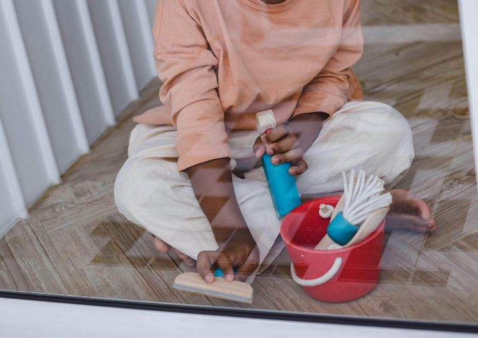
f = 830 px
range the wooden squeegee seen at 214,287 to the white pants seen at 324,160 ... 0.3 m.
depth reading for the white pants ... 1.3 m.
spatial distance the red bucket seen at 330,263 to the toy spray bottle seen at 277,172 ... 0.2 m.
